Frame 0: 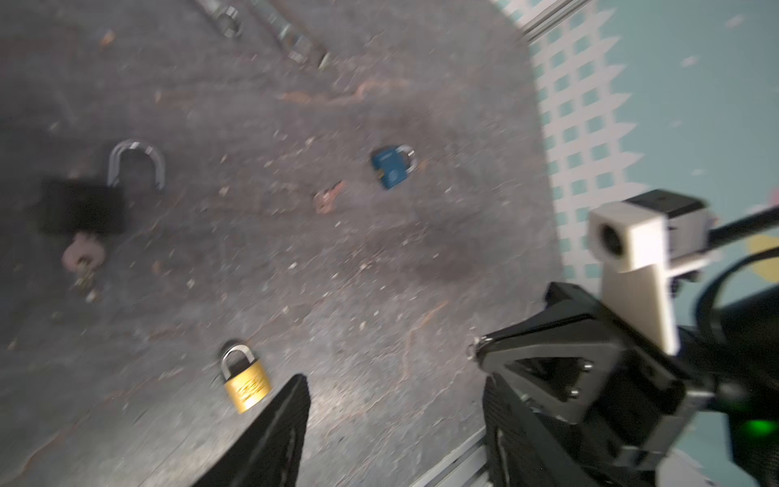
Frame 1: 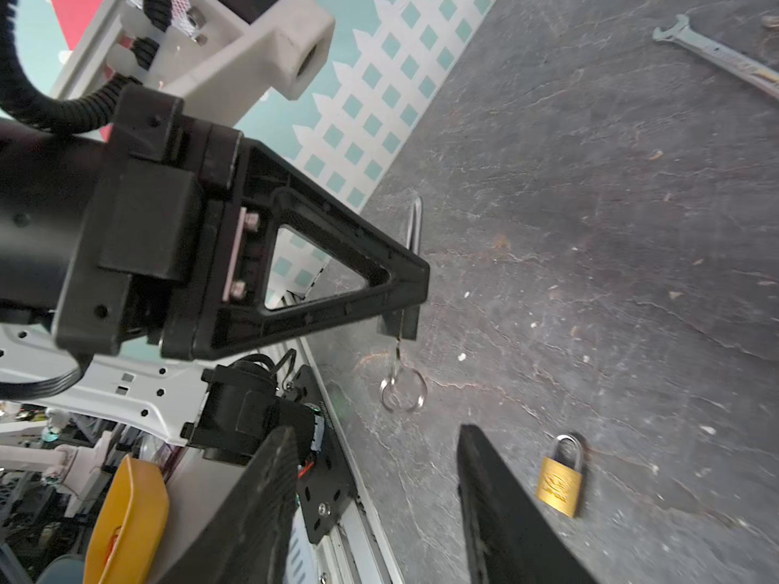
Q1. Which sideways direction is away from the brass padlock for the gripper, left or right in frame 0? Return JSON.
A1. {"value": "right"}

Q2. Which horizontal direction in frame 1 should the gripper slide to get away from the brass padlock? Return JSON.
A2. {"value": "left"}

